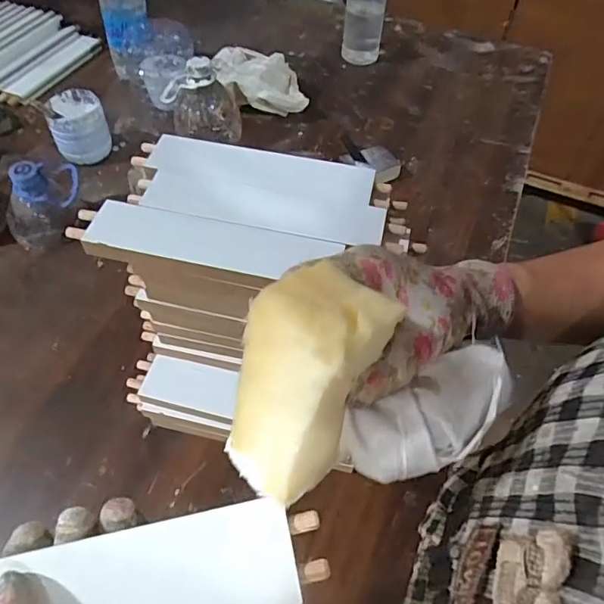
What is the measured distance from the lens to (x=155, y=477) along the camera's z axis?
45.8 centimetres

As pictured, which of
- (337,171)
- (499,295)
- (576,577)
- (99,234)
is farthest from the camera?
(337,171)

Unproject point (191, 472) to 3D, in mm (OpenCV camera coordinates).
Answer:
(-99, 153, 462)

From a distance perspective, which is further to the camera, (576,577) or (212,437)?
(212,437)

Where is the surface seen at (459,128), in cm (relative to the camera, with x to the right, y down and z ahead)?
(24.0, -26.5, 78.5)

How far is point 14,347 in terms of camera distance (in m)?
0.54

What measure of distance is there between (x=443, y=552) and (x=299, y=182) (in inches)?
11.73

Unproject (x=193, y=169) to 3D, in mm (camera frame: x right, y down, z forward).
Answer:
(-91, -111, 430)

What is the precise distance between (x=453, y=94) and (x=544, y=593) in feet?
2.56

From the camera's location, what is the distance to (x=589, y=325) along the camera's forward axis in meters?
0.33

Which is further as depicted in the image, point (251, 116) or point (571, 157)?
point (571, 157)

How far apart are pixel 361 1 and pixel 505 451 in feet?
2.47

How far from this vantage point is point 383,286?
0.26 meters

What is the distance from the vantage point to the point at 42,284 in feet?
1.93

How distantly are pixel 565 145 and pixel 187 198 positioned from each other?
1.47m

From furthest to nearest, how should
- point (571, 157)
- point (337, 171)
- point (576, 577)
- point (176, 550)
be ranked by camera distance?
point (571, 157) → point (337, 171) → point (176, 550) → point (576, 577)

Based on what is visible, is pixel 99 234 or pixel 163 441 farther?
pixel 163 441

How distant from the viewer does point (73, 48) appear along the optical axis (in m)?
0.87

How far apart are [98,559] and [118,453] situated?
26.5 cm

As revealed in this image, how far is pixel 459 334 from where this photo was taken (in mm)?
266

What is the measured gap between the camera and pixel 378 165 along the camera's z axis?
27.55 inches

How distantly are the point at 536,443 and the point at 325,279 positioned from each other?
0.14 metres

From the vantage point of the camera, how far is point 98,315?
0.57 metres
